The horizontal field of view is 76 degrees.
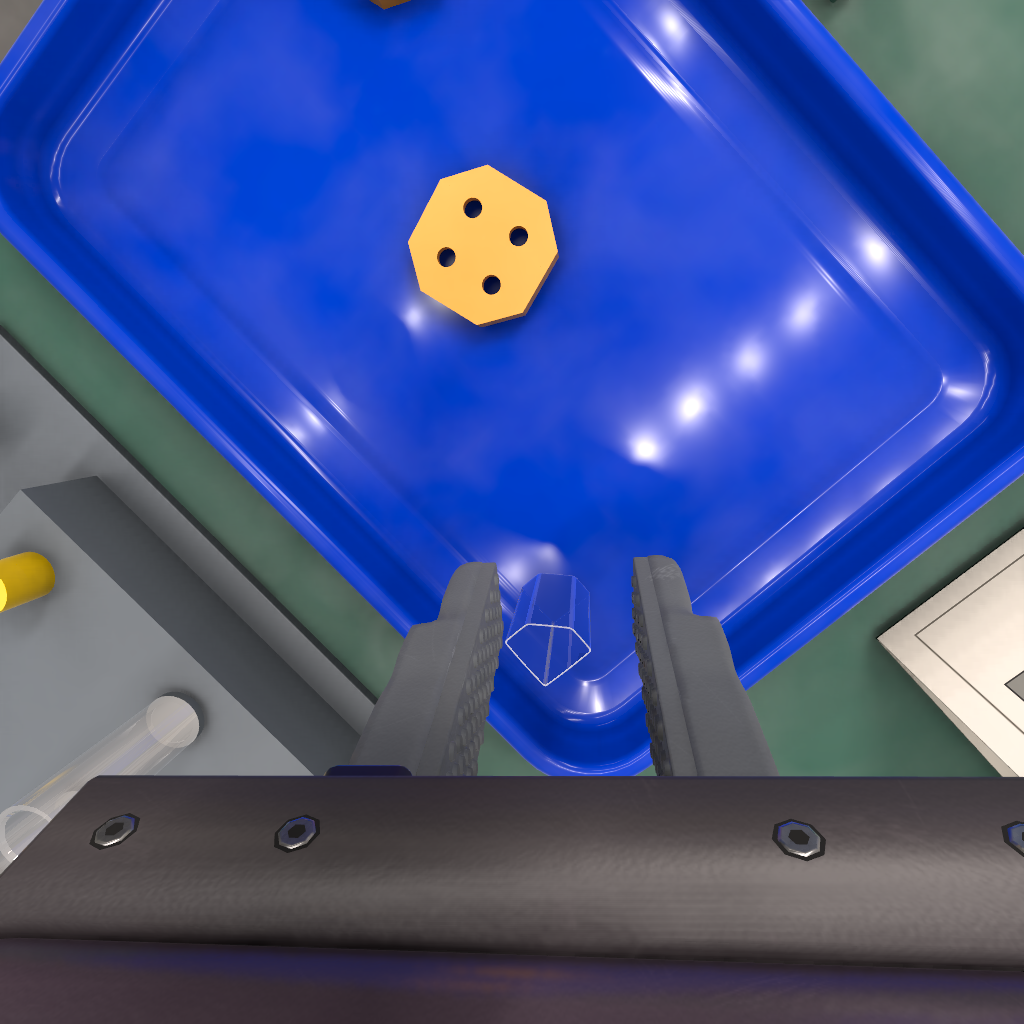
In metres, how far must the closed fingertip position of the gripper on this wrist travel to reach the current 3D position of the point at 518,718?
0.081

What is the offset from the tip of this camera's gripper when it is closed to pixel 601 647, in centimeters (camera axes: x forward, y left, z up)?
(7.0, -1.8, -2.7)

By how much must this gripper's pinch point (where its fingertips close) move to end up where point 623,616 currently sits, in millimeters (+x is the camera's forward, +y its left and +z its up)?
(67, -26, -16)

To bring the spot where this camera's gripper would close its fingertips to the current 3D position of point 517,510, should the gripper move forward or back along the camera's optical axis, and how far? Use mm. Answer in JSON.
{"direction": "forward", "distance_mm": 64}

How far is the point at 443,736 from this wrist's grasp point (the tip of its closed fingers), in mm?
67

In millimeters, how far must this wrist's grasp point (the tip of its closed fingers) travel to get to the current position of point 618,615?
73

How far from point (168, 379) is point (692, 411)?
169 mm

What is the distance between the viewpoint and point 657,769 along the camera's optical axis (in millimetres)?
106

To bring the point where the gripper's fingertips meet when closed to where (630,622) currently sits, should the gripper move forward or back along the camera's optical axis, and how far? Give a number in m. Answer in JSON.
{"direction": "forward", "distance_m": 0.067}

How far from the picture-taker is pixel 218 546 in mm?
241

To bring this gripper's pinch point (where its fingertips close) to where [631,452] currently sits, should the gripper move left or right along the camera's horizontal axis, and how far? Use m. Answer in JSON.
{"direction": "right", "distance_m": 0.026}

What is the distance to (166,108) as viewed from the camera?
21.4cm

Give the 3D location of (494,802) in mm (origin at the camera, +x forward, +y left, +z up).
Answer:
(71, 2, -31)

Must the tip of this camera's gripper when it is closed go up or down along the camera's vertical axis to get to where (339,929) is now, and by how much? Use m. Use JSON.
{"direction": "down", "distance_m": 0.017}

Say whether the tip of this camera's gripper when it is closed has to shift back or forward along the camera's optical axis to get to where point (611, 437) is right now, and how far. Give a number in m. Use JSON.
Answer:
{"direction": "forward", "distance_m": 0.056}

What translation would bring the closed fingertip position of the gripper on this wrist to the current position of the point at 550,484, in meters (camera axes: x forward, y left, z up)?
(0.061, 0.000, 0.030)

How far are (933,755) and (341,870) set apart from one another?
0.238 metres

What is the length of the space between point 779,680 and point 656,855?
0.616ft

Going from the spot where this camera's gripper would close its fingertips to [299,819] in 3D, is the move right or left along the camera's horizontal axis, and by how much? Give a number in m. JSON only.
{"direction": "left", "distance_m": 0.036}

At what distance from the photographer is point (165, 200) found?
0.219 meters
